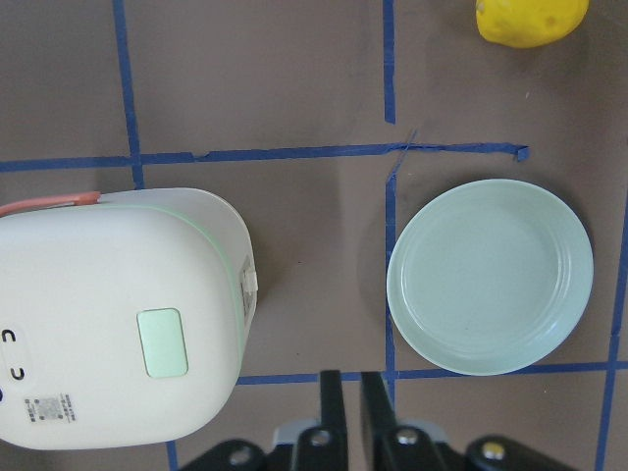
distance from camera to point <253, 24> in centimetres? -> The distance from the camera to point <253, 24> is 40.8 centimetres.
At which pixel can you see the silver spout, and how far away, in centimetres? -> This image doesn't seem to have a silver spout in it.
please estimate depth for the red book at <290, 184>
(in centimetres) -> I can't find the red book in this picture.
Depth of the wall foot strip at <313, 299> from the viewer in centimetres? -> This photo doesn't show any wall foot strip.
